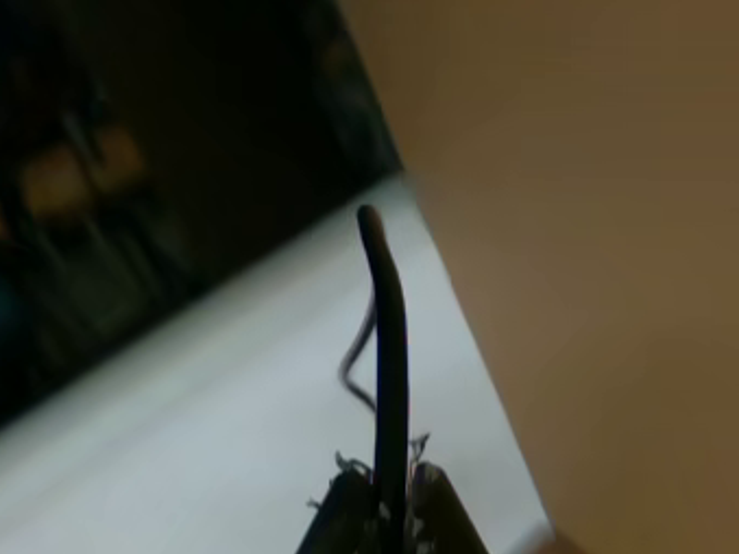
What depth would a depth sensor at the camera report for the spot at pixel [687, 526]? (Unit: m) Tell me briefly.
Maybe 0.487 meters.
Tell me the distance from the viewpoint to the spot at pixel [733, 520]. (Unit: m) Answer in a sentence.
I'd say 0.439 meters.
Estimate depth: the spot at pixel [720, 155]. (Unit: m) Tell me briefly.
0.292 meters, roughly.
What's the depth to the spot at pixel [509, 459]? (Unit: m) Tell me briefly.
Around 0.649 meters.
